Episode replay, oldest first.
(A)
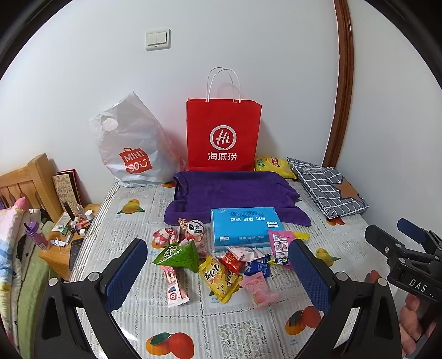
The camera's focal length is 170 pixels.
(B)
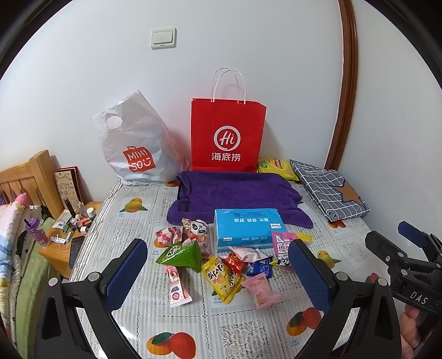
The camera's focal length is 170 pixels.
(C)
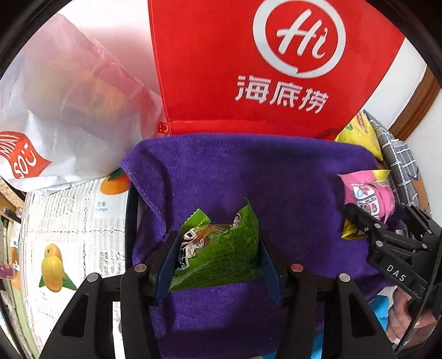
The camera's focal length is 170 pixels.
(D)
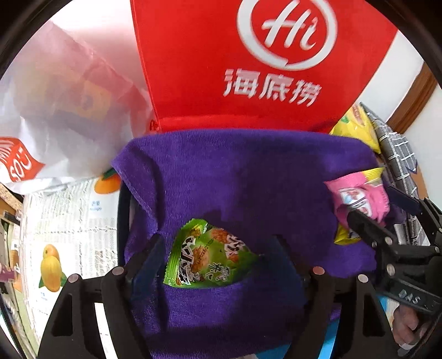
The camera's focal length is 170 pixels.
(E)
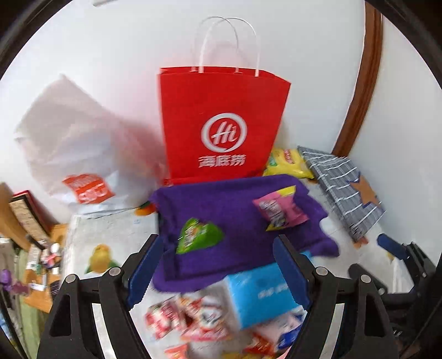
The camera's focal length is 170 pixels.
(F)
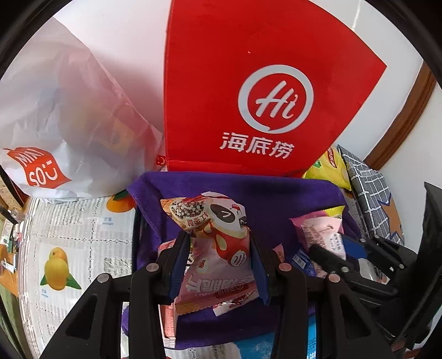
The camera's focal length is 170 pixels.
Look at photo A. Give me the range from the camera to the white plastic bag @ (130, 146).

about 436 mm

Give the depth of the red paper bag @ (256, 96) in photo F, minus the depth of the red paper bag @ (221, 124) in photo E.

-145 mm

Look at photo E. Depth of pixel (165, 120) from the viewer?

about 257 mm

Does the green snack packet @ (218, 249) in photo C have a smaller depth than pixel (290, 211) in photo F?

yes

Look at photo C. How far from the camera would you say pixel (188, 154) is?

about 169 mm

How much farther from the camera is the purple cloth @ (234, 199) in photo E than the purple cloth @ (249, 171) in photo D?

209 mm

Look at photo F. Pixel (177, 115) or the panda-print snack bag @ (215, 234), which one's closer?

the panda-print snack bag @ (215, 234)

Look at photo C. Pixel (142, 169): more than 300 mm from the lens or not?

no

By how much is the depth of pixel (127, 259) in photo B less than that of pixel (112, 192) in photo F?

126 mm

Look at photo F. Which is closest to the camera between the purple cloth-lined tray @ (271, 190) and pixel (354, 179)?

the purple cloth-lined tray @ (271, 190)

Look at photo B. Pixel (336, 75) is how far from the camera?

about 496 mm

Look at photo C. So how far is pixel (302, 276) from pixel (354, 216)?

about 119 mm

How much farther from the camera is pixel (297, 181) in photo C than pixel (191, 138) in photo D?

26 mm

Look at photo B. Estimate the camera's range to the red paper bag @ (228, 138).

about 517 mm

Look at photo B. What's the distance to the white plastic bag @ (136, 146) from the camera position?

about 443 mm

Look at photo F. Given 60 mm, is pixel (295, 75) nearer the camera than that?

no

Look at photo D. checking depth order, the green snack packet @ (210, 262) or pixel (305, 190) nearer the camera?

the green snack packet @ (210, 262)

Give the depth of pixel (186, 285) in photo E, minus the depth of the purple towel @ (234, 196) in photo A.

-292 mm

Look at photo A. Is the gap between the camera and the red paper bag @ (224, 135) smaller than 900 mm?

yes

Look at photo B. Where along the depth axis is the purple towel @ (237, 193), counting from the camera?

about 538 mm

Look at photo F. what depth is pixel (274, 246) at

about 223 mm

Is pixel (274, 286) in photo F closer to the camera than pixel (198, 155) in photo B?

yes

